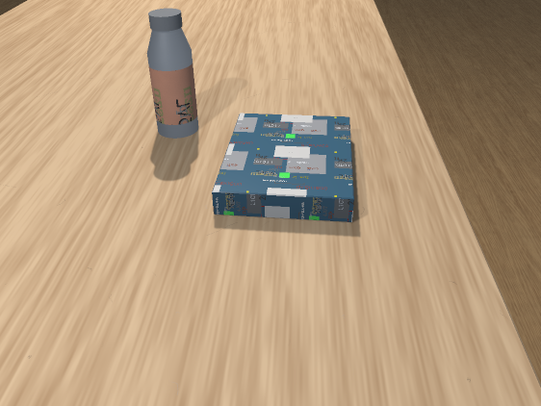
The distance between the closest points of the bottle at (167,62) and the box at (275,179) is 4.5 cm.
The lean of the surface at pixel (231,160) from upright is 90°.
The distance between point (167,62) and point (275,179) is 16.1 cm.
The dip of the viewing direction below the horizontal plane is 35°.
